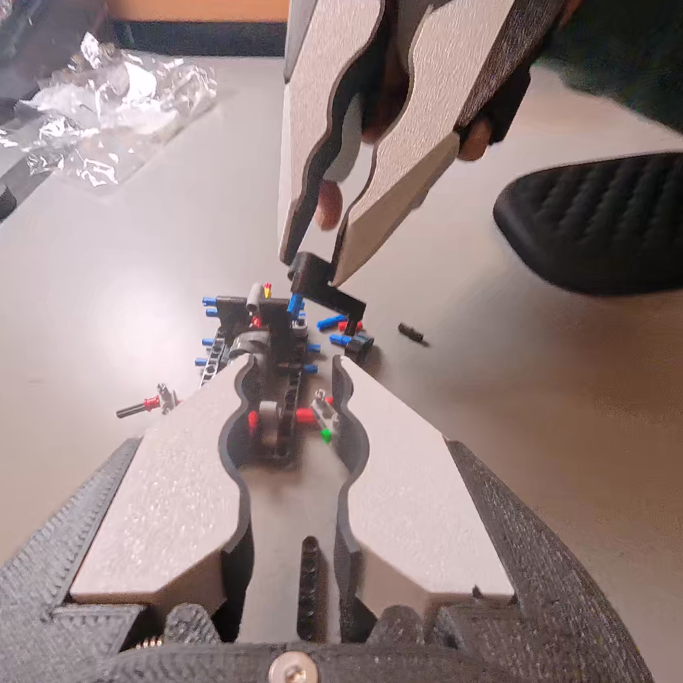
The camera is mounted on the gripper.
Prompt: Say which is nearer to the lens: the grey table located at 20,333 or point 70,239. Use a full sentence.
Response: Between the grey table located at 20,333 and point 70,239, the lens is nearest to the grey table located at 20,333.

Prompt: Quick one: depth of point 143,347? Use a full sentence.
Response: Seen from the camera, point 143,347 lies at a depth of 247 millimeters.

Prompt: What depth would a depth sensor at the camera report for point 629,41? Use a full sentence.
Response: The camera sees point 629,41 at a depth of 229 millimeters.

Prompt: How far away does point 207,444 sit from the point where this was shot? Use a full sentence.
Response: The depth at point 207,444 is 87 millimeters.

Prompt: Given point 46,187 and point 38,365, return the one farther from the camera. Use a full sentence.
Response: From the camera's viewpoint, the farther of point 46,187 and point 38,365 is point 46,187.

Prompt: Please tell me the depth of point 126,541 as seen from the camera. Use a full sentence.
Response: Point 126,541 is at a depth of 63 millimeters.

